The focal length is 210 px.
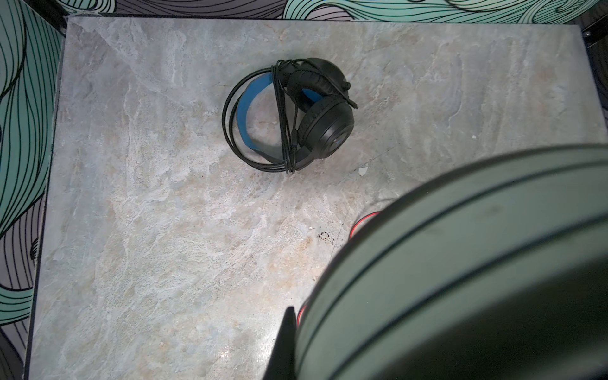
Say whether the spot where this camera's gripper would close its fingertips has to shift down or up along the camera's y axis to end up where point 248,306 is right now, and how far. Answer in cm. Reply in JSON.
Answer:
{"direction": "down", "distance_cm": 12.5}

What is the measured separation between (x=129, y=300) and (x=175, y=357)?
11.6 cm

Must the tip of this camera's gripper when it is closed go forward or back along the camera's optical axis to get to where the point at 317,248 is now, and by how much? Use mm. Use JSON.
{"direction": "forward", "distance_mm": 289}

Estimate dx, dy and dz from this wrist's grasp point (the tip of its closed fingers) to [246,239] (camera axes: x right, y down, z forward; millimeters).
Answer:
(-93, 23, 283)

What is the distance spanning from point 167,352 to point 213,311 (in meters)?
0.089

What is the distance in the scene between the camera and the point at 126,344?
0.340m

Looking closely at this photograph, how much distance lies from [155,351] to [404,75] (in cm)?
66.1

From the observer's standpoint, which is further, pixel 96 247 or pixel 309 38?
pixel 309 38

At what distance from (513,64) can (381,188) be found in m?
0.415

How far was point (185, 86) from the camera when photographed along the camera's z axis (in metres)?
0.410

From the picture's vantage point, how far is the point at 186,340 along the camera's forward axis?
13.68 inches

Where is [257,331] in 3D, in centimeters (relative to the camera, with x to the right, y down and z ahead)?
(-7.0, 21.2, 35.7)

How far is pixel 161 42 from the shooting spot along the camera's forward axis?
0.420 metres

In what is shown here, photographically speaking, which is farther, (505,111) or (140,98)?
(505,111)

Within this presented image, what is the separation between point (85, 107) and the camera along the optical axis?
391mm

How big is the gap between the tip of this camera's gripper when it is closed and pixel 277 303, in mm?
300

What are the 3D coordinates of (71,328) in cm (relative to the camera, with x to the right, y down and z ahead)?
(-36.3, 19.8, 33.8)

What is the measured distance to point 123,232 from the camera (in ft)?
1.196

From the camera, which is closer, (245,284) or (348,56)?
(245,284)

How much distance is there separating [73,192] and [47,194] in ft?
0.150

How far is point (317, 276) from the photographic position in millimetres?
377

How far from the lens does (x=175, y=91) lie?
40.7 cm

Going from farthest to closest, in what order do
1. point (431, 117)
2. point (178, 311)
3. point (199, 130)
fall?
1. point (431, 117)
2. point (199, 130)
3. point (178, 311)

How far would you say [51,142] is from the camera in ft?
1.272

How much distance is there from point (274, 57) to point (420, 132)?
1.076 feet

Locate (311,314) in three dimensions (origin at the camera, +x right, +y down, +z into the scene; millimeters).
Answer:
(4, 34, 66)

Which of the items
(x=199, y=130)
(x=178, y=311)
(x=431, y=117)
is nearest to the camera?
(x=178, y=311)
